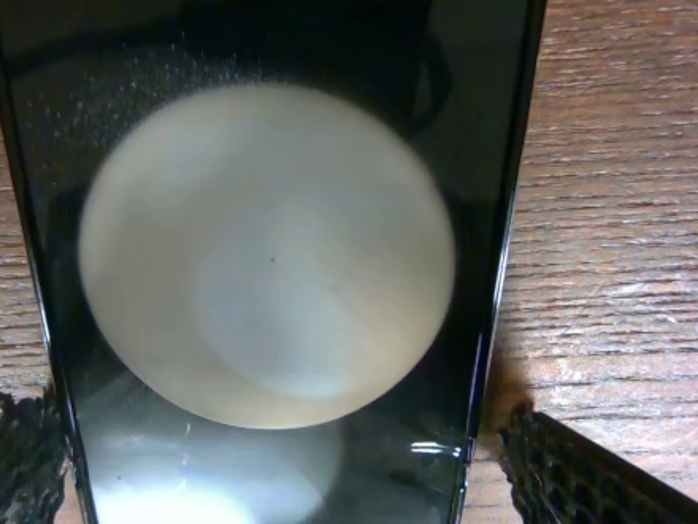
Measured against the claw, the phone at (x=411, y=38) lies right.
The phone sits 7 cm from the camera.
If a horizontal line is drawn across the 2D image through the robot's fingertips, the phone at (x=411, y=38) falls above it.
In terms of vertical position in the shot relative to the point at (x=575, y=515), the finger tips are further up.
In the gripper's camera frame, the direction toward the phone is up.
